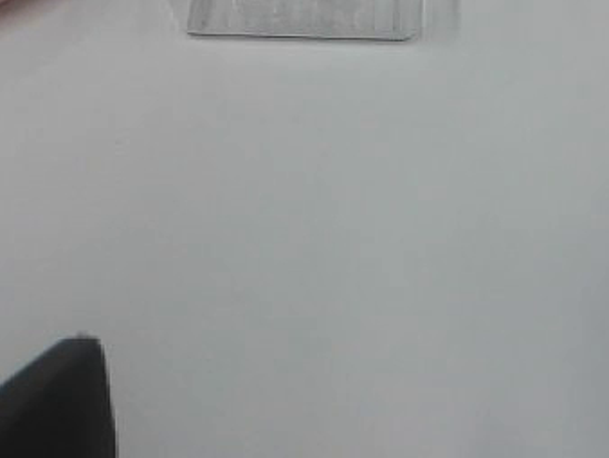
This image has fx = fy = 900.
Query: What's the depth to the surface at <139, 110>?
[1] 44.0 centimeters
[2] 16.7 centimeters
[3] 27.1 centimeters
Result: 1
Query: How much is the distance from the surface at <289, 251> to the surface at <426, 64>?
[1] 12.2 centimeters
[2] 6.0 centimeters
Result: 1
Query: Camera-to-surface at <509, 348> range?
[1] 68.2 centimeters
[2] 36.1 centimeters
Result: 2
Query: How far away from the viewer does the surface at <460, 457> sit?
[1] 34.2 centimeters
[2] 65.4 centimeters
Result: 1
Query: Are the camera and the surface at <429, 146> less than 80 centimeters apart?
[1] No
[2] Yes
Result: 2
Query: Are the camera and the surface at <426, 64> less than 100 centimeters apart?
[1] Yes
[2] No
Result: 1
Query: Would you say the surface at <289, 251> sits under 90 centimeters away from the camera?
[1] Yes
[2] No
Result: 1
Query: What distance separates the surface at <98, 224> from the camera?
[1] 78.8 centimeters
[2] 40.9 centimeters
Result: 2
